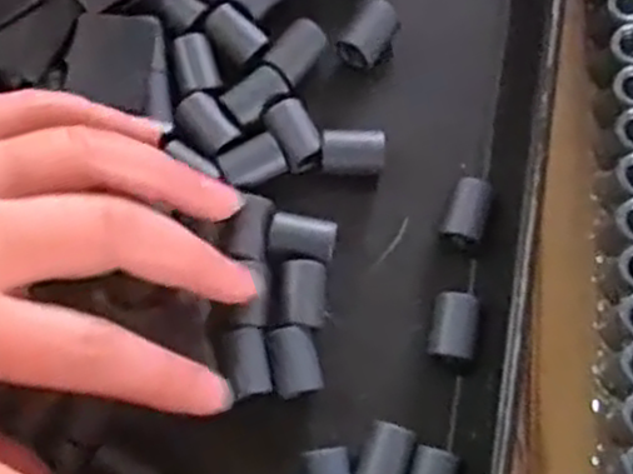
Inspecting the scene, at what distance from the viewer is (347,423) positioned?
276 mm

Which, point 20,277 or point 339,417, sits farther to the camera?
point 339,417

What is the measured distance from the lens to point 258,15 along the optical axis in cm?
30.1

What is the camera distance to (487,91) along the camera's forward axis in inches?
11.96

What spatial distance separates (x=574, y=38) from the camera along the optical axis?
0.302 metres

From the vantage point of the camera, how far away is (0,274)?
0.226 m

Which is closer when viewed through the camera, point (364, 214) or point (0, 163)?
point (0, 163)

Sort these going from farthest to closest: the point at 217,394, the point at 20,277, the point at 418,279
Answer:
the point at 418,279 > the point at 217,394 > the point at 20,277

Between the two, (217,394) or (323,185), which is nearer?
(217,394)

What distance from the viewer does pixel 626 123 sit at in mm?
277

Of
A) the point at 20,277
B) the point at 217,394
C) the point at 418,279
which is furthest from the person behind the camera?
the point at 418,279

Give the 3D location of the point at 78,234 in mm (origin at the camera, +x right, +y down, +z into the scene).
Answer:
(-60, -1, 230)

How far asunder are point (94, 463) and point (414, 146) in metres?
0.140

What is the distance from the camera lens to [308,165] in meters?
0.291

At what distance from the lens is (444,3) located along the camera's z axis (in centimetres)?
31.6

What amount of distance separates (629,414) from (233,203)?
130 millimetres

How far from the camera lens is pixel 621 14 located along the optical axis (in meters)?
0.286

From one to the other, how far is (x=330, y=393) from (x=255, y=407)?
2.3 cm

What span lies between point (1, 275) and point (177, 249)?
0.045m

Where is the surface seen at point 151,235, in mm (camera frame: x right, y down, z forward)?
(-43, 0, 239)

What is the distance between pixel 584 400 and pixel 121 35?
186 millimetres

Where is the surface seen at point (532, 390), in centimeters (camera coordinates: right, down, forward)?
(6.5, 4.6, 27.0)

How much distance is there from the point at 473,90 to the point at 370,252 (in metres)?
0.066
